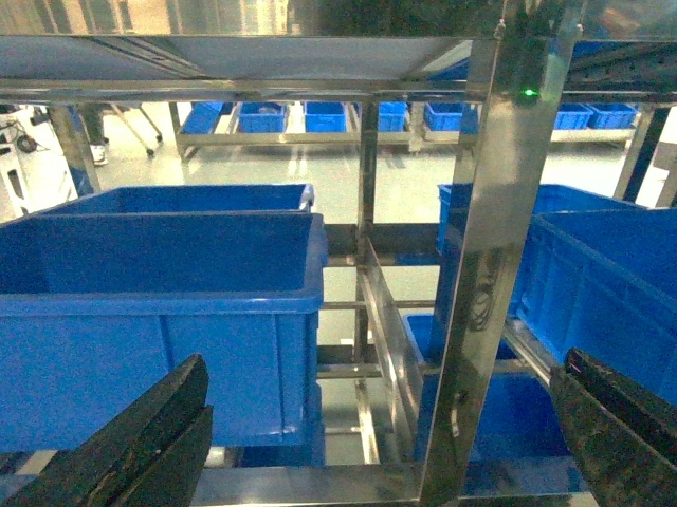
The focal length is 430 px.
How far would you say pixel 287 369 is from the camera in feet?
1.327

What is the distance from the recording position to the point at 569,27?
0.655 ft

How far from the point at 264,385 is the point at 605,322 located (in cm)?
36.7

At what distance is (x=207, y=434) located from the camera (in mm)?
101

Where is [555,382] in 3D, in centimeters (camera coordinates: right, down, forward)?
(5.0, 2.9, 10.2)

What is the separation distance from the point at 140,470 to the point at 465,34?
0.210 metres

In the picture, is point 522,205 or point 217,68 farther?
point 217,68

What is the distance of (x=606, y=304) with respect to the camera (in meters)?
0.459

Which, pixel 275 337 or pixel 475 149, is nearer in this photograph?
pixel 475 149

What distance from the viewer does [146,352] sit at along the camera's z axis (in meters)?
0.387

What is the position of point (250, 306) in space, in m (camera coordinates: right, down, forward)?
(-0.083, 0.037, 0.363)

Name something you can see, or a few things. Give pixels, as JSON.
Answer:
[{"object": "shelf", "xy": [497, 264]}]

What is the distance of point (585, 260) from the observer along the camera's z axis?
0.492 m

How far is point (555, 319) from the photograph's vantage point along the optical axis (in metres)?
0.564

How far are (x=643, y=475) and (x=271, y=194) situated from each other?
0.954 m

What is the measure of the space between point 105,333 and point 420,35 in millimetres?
348

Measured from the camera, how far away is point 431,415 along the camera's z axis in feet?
1.127

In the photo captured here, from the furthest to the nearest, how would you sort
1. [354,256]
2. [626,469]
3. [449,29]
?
[354,256] → [449,29] → [626,469]
